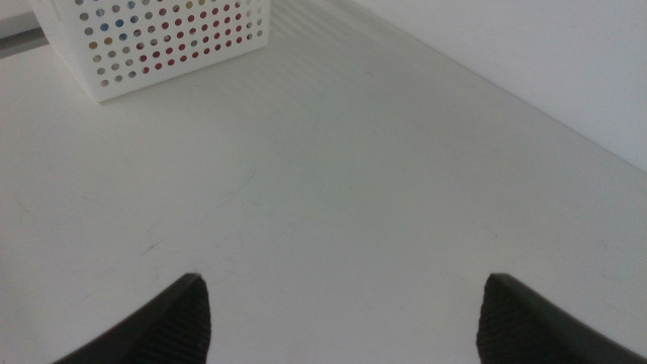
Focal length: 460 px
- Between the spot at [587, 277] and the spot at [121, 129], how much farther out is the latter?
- approximately 9 cm
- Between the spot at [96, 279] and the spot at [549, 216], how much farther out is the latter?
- approximately 8 cm
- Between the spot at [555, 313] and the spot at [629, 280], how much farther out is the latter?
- approximately 33 cm
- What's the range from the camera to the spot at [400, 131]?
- approximately 54 cm
